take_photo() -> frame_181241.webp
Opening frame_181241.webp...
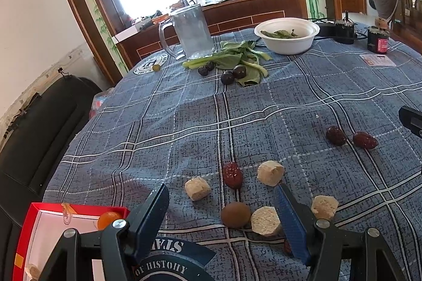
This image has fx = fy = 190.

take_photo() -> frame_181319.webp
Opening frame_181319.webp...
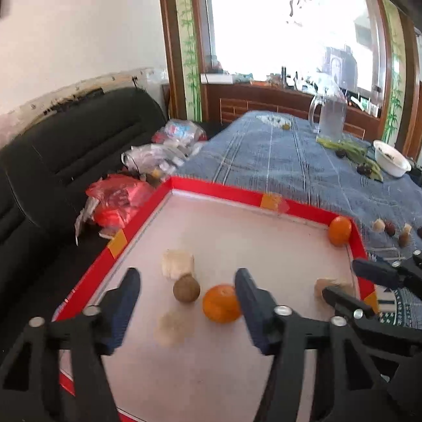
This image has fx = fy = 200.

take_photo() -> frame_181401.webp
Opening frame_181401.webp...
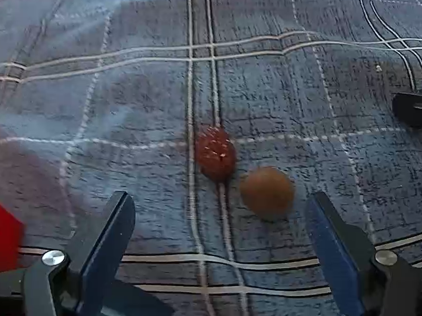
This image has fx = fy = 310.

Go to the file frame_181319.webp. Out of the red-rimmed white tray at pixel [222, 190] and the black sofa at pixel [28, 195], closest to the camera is the red-rimmed white tray.
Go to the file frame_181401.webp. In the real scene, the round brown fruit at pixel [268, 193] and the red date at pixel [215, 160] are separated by 33 mm, point to point.
